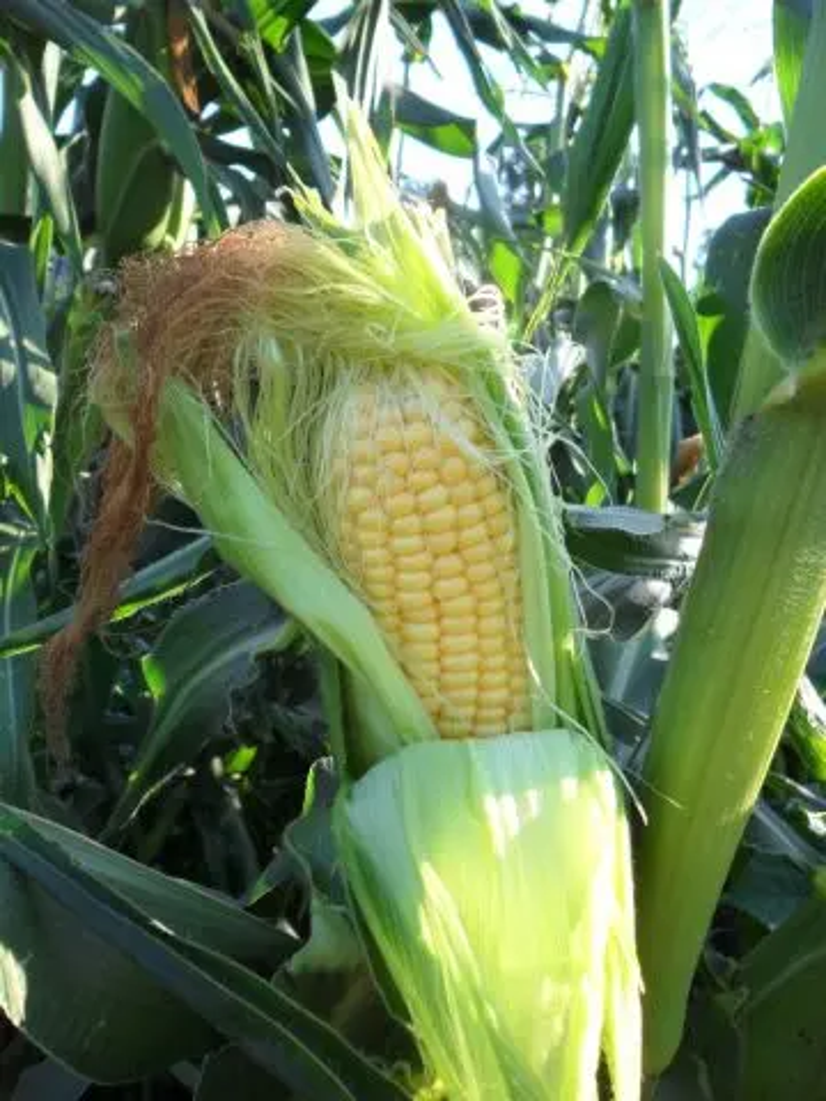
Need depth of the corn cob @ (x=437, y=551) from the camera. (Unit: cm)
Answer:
In camera coordinates, the corn cob @ (x=437, y=551) has a depth of 61.1 cm.
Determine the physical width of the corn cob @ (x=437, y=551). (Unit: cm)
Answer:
A gripper closing on the corn cob @ (x=437, y=551) needs an opening of about 4.5 cm.
